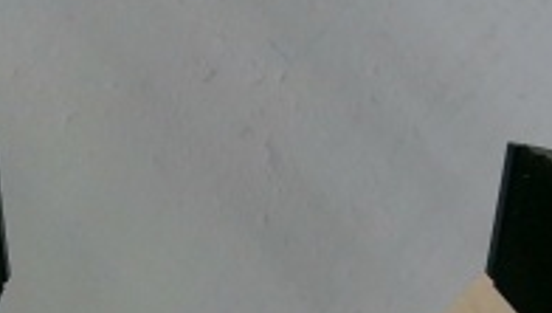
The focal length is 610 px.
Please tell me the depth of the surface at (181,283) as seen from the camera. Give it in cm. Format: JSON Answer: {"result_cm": 25.0}
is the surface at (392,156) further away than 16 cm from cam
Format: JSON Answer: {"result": true}
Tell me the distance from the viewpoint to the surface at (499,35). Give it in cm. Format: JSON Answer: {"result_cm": 27.4}
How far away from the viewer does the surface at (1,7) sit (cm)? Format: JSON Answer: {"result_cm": 23.3}
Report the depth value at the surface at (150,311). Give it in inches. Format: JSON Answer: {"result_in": 9.8}
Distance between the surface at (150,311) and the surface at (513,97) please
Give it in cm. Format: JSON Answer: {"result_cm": 17.7}
